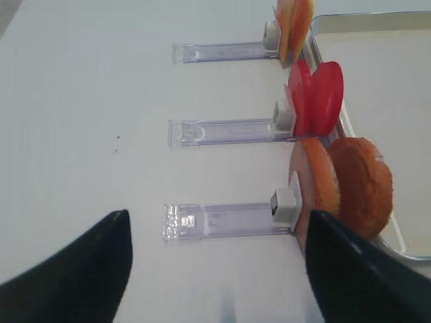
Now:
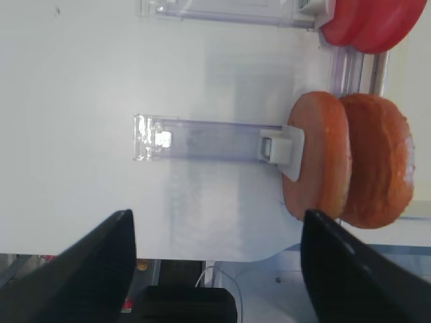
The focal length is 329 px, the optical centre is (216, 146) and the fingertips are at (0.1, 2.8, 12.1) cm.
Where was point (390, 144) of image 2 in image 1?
[365, 158]
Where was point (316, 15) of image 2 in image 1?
[289, 129]
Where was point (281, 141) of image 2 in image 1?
[283, 191]
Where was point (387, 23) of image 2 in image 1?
[326, 111]
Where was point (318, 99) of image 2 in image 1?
[302, 144]
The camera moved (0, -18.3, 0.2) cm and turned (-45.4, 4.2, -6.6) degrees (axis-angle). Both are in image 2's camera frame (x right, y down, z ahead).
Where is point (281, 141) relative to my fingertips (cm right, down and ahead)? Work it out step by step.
Same point in image 1: (283, 191)
Lens distortion: small
Corrected for the turn = (283, 191) rotated by (45.4, -4.2, 6.6) degrees = (281, -96)
Shift in y = -96 − 141 = -237 px
Pixels from centre = -96 − 146 = -242 px
Depth = (focal length × move down − pixels from centre × move ahead) ÷ shift = (329 × (-18.3) − (-242) × 0.2) ÷ (-237) = (-6020.7 − (-48.4)) ÷ (-237) = -5972.3 ÷ (-237) = 25.2 cm
Right of the camera = (x − centre x) × depth ÷ focal length = (281 − 216) × 25.2 ÷ 329 = 5.0 cm
Down from the camera = (y − centre y) × depth ÷ focal length = (141 − 146) × 25.2 ÷ 329 = -0.4 cm
From the fingertips = (right, down, depth) − fingertips = (5.0, -0.4, 25.2) − (0.1, 2.8, 12.1) = (4.9, -3.2, 13.1) cm
Is that point where the fingertips would close? no
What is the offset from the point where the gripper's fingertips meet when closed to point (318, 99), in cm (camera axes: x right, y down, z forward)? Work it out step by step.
Same point in image 1: (302, 144)
Lens distortion: small
Corrected for the turn = (302, 144) rotated by (45.4, -4.2, 6.6) degrees = (324, -171)
Shift in y = -171 − 99 = -270 px
Pixels from centre = -171 − 146 = -317 px
Depth = (focal length × move down − pixels from centre × move ahead) ÷ shift = (329 × (-18.3) − (-317) × 0.2) ÷ (-270) = (-6020.7 − (-63.4)) ÷ (-270) = -5957.3 ÷ (-270) = 22.1 cm
Right of the camera = (x − centre x) × depth ÷ focal length = (318 − 216) × 22.1 ÷ 329 = 6.9 cm
Down from the camera = (y − centre y) × depth ÷ focal length = (99 − 146) × 22.1 ÷ 329 = -3.2 cm
From the fingertips = (right, down, depth) − fingertips = (6.9, -3.2, 22.1) − (0.1, 2.8, 12.1) = (6.8, -6.0, 10.0) cm
Is that point where the fingertips would close? no
